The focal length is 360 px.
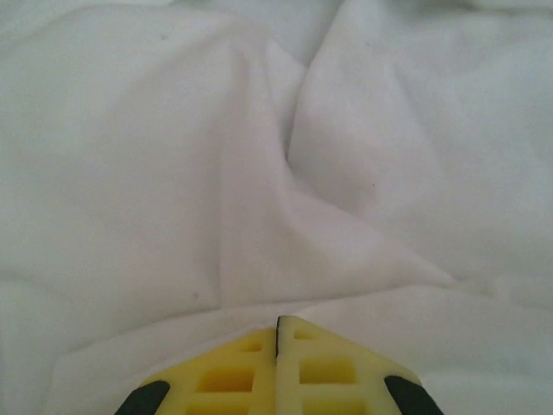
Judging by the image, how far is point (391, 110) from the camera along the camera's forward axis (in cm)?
15.6

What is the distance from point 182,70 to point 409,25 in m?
0.11

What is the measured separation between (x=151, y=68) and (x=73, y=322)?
0.09 meters

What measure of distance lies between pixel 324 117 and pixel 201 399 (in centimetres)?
11.3

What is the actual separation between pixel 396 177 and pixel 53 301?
138 millimetres

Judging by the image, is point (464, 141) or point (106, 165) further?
point (464, 141)

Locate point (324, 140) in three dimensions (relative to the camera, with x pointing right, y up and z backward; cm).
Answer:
(1.9, 2.7, -14.4)

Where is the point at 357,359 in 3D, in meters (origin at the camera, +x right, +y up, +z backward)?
(0.015, -0.029, -0.068)

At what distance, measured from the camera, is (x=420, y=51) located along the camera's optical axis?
6.41 inches

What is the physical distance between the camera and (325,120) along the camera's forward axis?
144mm

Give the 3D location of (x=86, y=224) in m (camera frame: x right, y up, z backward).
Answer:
(-0.063, -0.006, -0.117)

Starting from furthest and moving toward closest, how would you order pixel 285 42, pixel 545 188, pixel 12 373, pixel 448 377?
1. pixel 545 188
2. pixel 285 42
3. pixel 448 377
4. pixel 12 373

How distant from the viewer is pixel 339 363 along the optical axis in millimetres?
69

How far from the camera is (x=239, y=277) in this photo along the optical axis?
0.12 meters

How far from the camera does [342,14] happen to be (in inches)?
6.03

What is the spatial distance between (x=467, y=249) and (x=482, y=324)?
33 millimetres

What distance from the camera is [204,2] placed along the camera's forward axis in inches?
5.59

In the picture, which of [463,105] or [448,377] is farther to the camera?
[463,105]

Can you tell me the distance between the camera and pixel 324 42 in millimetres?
151

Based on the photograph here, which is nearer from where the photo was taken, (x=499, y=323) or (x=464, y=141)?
(x=499, y=323)

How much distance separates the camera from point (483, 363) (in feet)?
0.45

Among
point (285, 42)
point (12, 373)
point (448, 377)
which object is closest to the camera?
point (12, 373)

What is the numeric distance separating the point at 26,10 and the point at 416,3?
160mm
